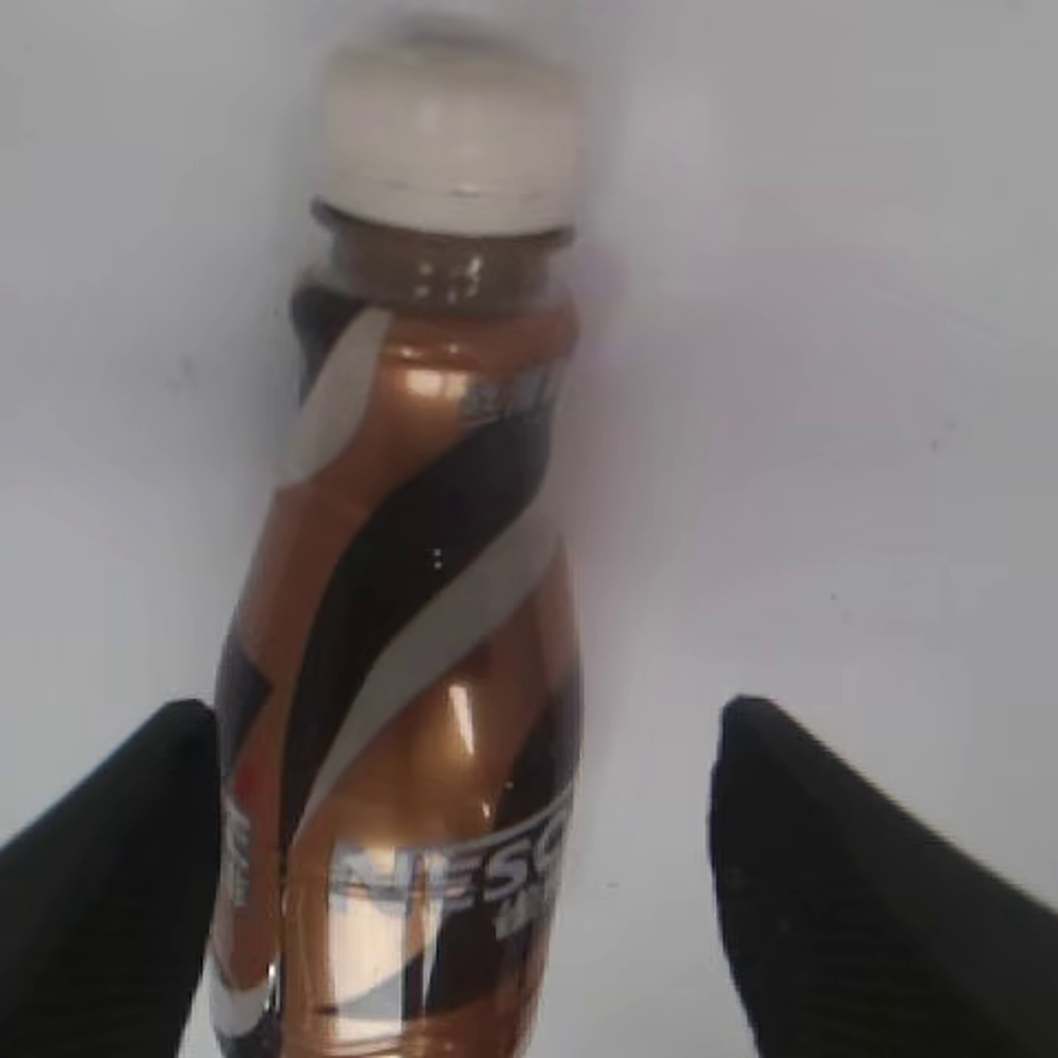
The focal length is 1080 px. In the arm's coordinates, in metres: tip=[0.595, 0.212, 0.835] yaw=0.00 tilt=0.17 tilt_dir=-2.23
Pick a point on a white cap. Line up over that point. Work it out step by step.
White cap: at (450, 126)
Going straight down, the gripper lands at: (480, 658)
Error right in the image ≈ -0.006 m
Error up in the image ≈ 0.064 m
Image right, in the arm's axes = (cos(yaw), sin(yaw)) = (cos(0.00), sin(0.00)) = (1.000, 0.000)
Image up, in the arm's axes = (-sin(yaw), cos(yaw)) = (0.000, 1.000)
Move = error right × image right + error up × image up = -0.006 × (1.000, 0.000) + 0.064 × (0.000, 1.000) = (-0.006, 0.064) m
Target = tip + move = (0.595, 0.212) + (-0.006, 0.064) = (0.589, 0.276) m
Length of the move = √((-0.006)² + 0.064²) = 0.064 m
Lined up already (within 0.02 m)? 0.064 ≥ 0.02, so no
